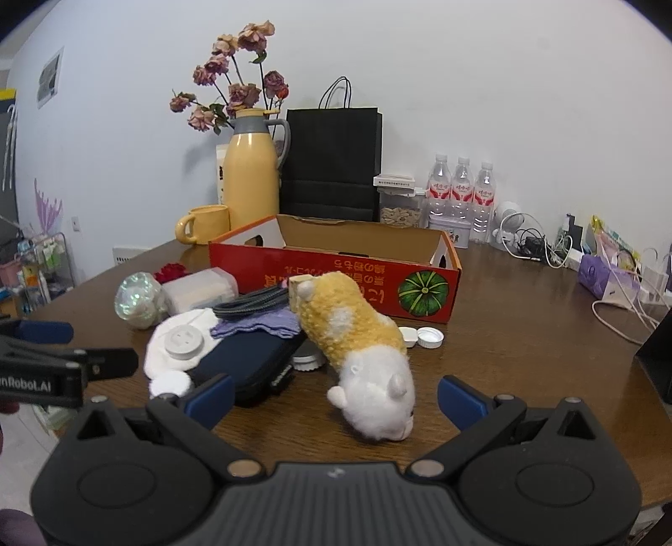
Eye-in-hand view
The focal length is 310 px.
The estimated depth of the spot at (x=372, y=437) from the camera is 19 cm.
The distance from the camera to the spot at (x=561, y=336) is 35 cm.
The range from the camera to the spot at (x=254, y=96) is 64 cm.
